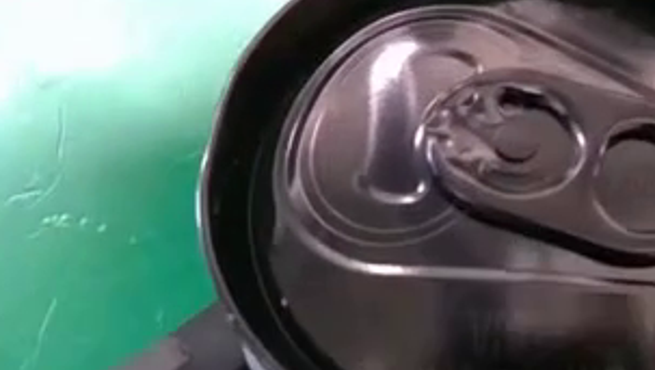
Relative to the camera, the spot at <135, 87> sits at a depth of 291 millimeters.
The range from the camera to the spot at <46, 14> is 323 millimeters.
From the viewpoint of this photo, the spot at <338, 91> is 76 millimeters away.
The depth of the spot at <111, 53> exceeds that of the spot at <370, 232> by 236 millimeters.
